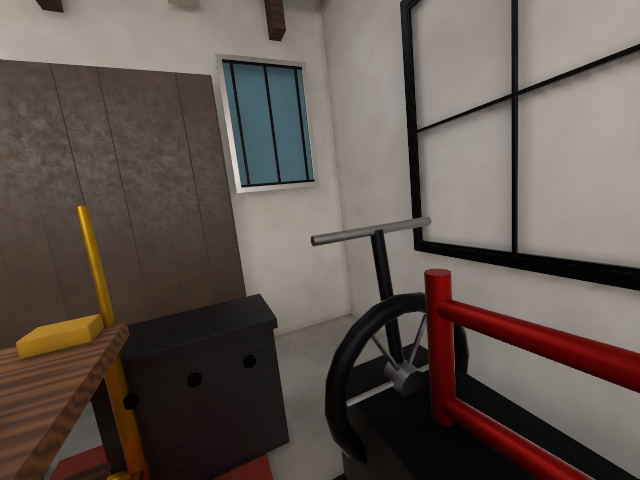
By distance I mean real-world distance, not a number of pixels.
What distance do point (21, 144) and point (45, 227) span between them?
491mm

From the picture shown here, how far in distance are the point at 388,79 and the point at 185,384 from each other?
1996mm

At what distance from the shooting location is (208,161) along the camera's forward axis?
194.6 centimetres

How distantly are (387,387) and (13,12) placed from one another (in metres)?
2.831

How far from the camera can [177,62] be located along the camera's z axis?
1.908 meters

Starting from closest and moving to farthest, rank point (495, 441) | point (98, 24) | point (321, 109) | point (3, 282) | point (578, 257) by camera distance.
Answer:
point (495, 441) → point (578, 257) → point (3, 282) → point (98, 24) → point (321, 109)

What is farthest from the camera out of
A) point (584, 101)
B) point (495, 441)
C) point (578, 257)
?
point (578, 257)

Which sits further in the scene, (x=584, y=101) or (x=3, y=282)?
(x=3, y=282)

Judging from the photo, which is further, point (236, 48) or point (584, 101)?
point (236, 48)

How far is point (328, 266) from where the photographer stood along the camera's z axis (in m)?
2.557

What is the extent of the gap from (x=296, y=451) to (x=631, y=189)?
1.656 metres

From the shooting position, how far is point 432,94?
1.404 meters

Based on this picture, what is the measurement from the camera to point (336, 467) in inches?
46.31

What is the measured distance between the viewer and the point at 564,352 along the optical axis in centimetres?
45.8

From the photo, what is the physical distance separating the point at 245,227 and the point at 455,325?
1.720 metres

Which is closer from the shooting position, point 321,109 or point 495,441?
point 495,441

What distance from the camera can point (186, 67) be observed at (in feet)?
6.343

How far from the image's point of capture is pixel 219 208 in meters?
2.007

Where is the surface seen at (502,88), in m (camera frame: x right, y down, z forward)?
(0.756, -0.627, 1.093)

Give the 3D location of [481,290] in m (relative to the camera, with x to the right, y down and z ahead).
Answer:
(0.812, 0.254, 1.328)

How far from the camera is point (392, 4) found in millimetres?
1555

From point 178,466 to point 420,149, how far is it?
195.0 centimetres

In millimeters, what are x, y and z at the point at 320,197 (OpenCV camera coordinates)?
(5, -395, 2455)
